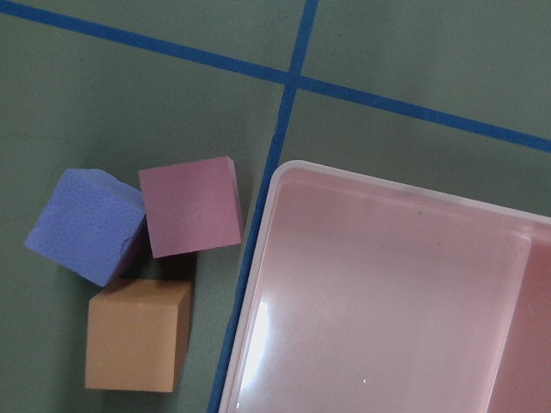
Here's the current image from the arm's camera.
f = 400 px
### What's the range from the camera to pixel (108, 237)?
Close to 26.5 centimetres.

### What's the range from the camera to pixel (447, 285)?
Close to 34.2 centimetres.

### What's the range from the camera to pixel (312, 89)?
Close to 32.4 centimetres.

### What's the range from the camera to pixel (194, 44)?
Close to 31.6 centimetres.

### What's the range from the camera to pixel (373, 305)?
Close to 34.0 centimetres.

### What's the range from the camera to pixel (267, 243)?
Close to 33.1 centimetres.

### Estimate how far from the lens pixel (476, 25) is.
That's 32.7 centimetres.

